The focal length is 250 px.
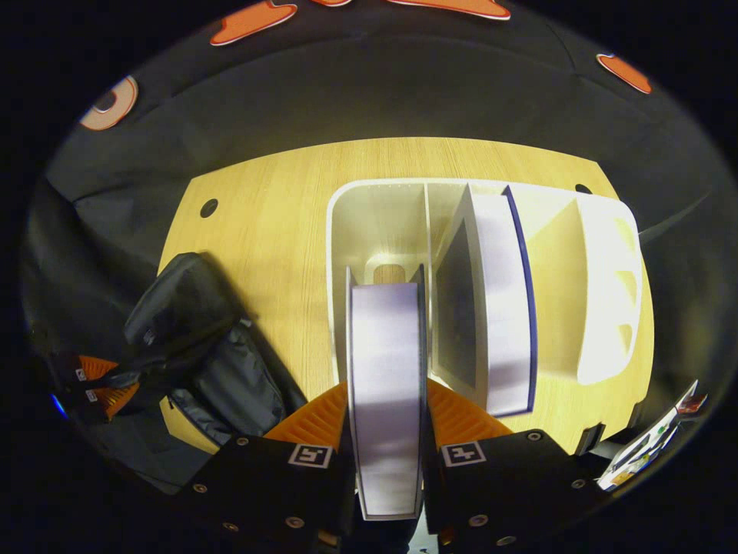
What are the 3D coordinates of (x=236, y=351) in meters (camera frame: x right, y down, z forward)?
(-0.205, 0.127, 0.323)

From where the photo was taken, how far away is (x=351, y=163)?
429 mm

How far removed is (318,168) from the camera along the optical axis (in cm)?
43.3

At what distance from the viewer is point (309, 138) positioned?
1.414 feet

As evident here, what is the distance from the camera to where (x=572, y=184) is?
356 millimetres

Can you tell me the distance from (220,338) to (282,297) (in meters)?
0.129

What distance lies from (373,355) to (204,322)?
34.9 centimetres

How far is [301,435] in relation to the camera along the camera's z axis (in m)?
0.077

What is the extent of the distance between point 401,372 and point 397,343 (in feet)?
0.052

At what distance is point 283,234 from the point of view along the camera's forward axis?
39.0 cm

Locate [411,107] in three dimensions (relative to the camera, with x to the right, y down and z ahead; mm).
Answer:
(70, -341, 333)

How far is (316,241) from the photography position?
0.376m

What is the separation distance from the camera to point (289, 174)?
1.433ft

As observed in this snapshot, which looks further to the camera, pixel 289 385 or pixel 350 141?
pixel 350 141

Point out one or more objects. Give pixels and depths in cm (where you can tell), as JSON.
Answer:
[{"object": "bookshelf", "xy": [603, 308]}, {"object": "upright book", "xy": [386, 368], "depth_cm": 10.9}]

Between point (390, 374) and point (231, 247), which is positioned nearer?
point (390, 374)

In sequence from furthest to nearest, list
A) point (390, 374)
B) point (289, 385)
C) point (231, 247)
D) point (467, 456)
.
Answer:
point (231, 247)
point (289, 385)
point (390, 374)
point (467, 456)

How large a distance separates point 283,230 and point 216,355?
0.260m
